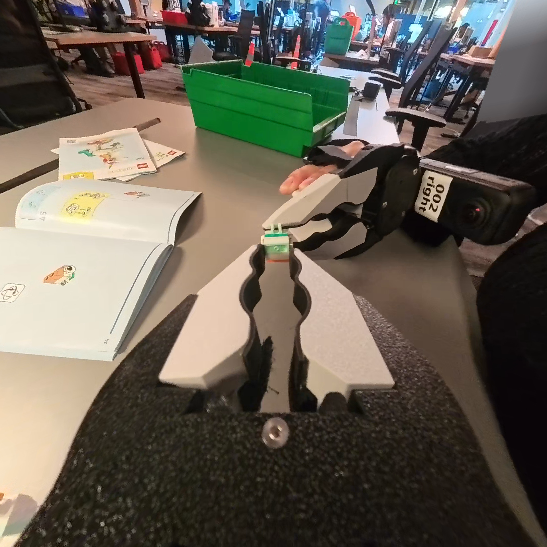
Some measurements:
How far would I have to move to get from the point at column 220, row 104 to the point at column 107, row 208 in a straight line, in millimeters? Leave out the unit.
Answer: 327
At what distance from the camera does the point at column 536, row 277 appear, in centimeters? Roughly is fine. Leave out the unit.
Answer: 18
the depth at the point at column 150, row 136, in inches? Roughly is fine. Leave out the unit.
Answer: 18
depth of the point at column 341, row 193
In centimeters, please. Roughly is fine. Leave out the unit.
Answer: 17
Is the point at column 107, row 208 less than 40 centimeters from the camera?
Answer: Yes
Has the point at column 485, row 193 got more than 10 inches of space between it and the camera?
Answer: No
